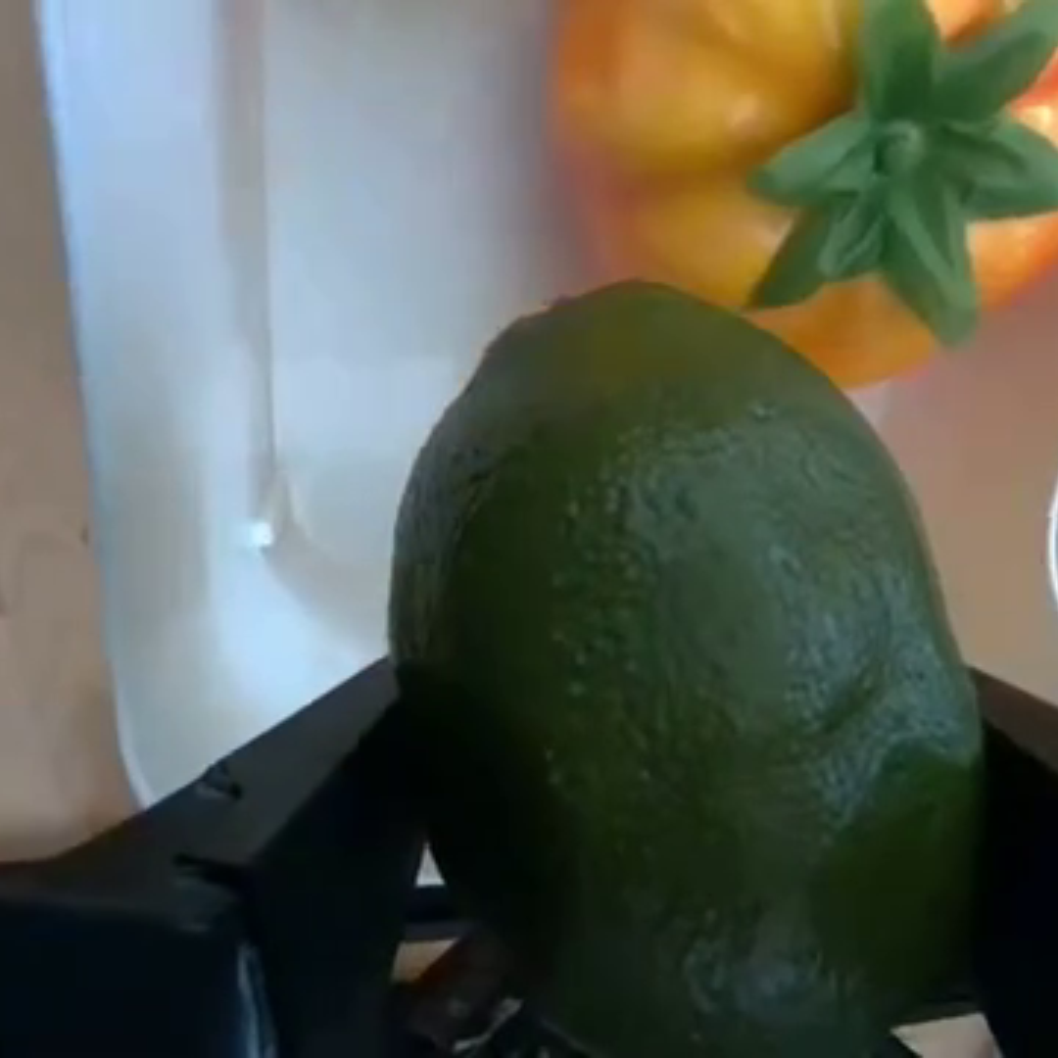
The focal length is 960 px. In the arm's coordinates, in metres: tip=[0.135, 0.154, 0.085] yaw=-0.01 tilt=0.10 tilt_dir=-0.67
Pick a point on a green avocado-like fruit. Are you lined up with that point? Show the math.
Green avocado-like fruit: pixel (689, 686)
Going straight down, the gripper lands at: (678, 693)
Error right in the picture ≈ -0.005 m
Error up in the picture ≈ 0.022 m
Picture right, in the arm's axes = (cos(yaw), sin(yaw)) = (cos(-0.01), sin(-0.01)) = (1.000, -0.010)
Picture up, in the arm's axes = (-sin(yaw), cos(yaw)) = (0.010, 1.000)
Move = error right × picture right + error up × picture up = -0.005 × (1.000, -0.010) + 0.022 × (0.010, 1.000) = (-0.005, 0.022) m
Target = tip + move = (0.135, 0.154) + (-0.005, 0.022) = (0.130, 0.176) m
Length of the move = √((-0.005)² + 0.022²) = 0.023 m
Lined up (within 0.02 m)? 0.023 ≥ 0.02, so no
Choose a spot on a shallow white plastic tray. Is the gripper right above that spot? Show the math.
Shallow white plastic tray: pixel (315, 233)
Going straight down, the gripper lands at: (678, 693)
Error right in the picture ≈ -0.052 m
Error up in the picture ≈ 0.040 m
Picture right, in the arm's axes = (cos(yaw), sin(yaw)) = (cos(-0.01), sin(-0.01)) = (1.000, -0.010)
Picture up, in the arm's axes = (-sin(yaw), cos(yaw)) = (0.010, 1.000)
Move = error right × picture right + error up × picture up = -0.052 × (1.000, -0.010) + 0.040 × (0.010, 1.000) = (-0.052, 0.041) m
Target = tip + move = (0.135, 0.154) + (-0.052, 0.041) = (0.083, 0.195) m
Length of the move = √((-0.052)² + 0.041²) = 0.066 m
Lined up (within 0.02 m)? 0.066 ≥ 0.02, so no
